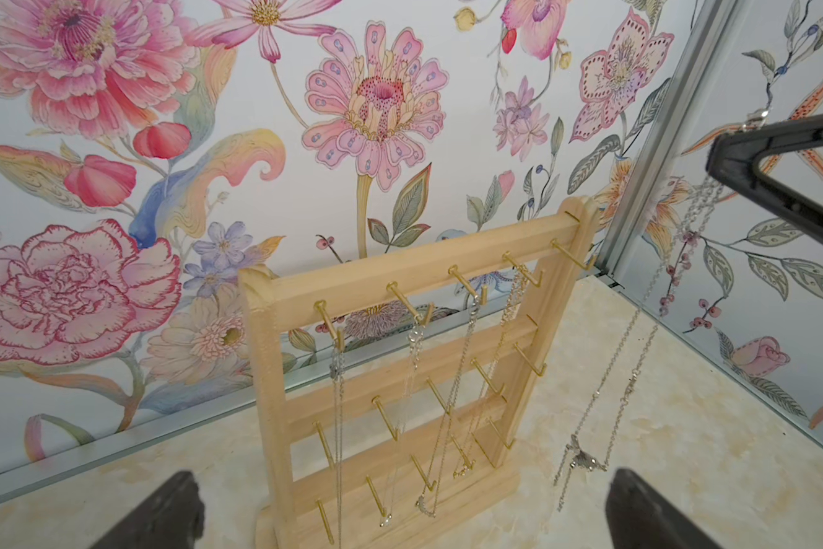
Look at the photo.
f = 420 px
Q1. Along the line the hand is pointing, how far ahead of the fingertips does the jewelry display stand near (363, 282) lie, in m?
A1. 0.122 m

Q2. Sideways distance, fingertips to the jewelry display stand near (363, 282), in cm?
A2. left by 2.2 cm

